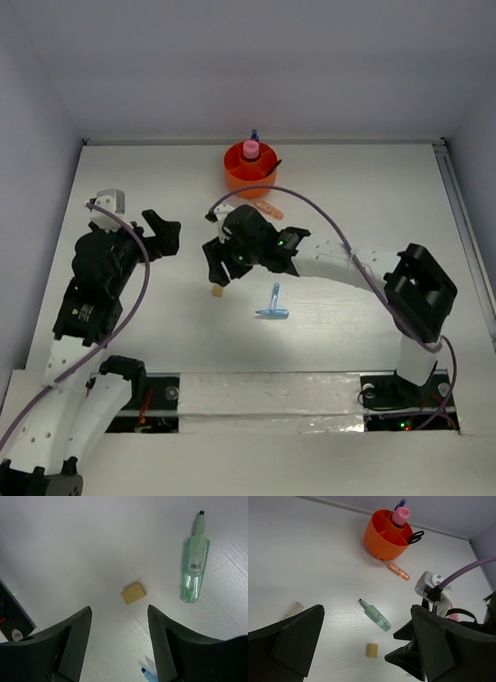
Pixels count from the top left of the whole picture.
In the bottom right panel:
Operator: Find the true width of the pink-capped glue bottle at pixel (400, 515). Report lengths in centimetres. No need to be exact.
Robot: 4 cm
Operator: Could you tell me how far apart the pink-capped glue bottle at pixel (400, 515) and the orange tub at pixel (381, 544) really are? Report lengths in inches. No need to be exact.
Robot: 4 in
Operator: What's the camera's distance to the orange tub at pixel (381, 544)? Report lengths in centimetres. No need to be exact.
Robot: 44 cm
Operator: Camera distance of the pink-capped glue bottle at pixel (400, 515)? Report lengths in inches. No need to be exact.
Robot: 16 in
